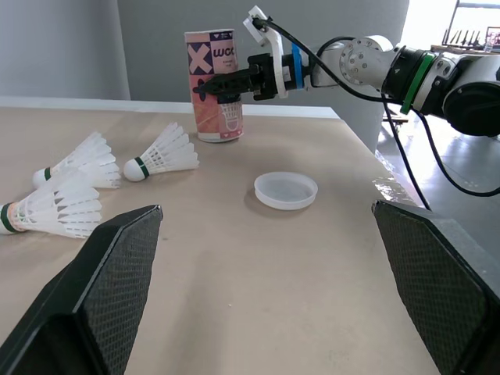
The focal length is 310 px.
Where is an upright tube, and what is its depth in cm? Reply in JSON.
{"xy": [215, 117], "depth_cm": 45.3}
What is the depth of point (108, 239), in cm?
7.1
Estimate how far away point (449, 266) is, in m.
0.07
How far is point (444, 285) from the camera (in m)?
0.07
